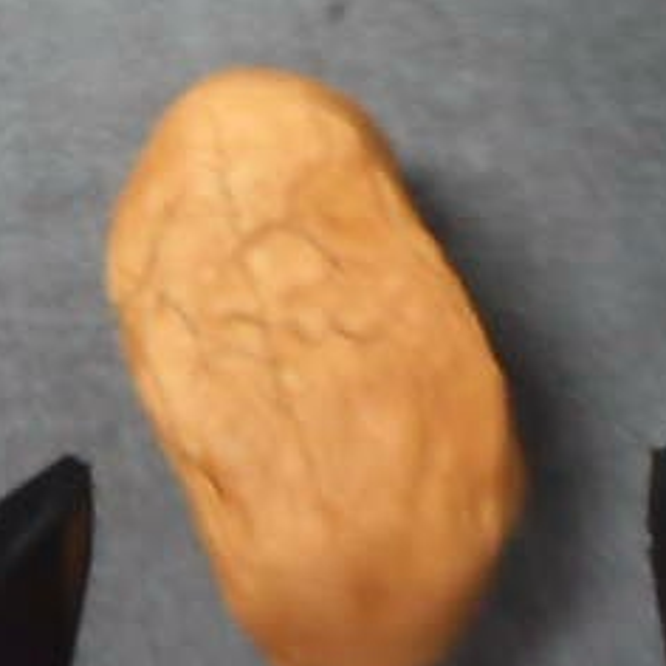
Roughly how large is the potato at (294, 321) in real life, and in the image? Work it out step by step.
Physical size ≈ 8.8 cm
Edge pixels: (196, 86), (436, 661)
Size in the image = √((436 - 196)² + (661 - 86)²) = 623 px
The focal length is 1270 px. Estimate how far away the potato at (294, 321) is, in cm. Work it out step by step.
Depth = focal length · physical size / size in the image = 1270 · 8.8 / 623 = 17.9 cm
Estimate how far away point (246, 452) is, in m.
0.169
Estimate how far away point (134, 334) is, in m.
0.179
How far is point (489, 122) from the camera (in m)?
0.236
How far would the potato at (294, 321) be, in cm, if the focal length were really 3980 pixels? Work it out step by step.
Depth = focal length · physical size / size in the image = 3980 · 8.8 / 623 = 56.2 cm
